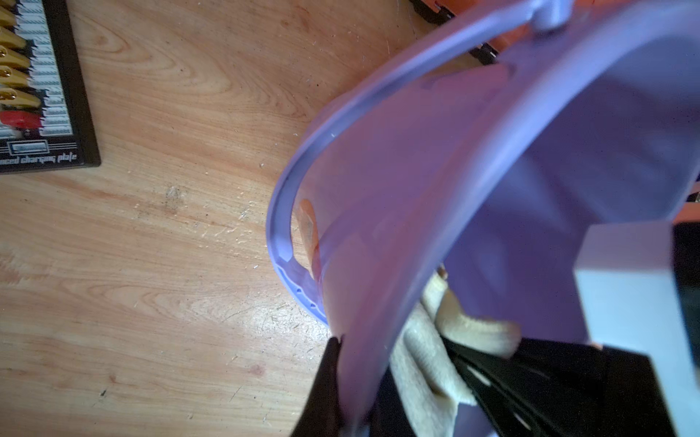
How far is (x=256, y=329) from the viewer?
26.6 cm

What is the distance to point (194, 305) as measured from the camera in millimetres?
249

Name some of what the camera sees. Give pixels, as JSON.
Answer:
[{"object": "lilac plastic bucket", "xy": [379, 189]}]

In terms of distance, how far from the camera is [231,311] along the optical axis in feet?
0.847

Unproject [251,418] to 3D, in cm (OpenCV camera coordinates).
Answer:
(-11.4, 21.6, 27.3)

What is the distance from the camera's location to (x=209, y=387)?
0.853 ft

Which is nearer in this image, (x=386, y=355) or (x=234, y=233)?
(x=386, y=355)

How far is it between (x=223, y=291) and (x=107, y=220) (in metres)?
0.119

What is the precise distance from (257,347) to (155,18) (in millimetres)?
315

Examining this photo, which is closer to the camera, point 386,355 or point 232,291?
point 386,355

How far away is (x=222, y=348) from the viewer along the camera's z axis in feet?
0.850

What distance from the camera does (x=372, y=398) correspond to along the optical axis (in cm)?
6.3

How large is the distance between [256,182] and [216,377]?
0.199 meters

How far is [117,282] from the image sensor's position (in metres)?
0.232

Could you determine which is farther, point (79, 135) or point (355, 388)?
point (79, 135)

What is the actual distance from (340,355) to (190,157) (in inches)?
9.61

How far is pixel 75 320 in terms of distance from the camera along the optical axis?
22.7 centimetres

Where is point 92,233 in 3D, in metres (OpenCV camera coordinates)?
(-0.238, 0.018, 0.224)
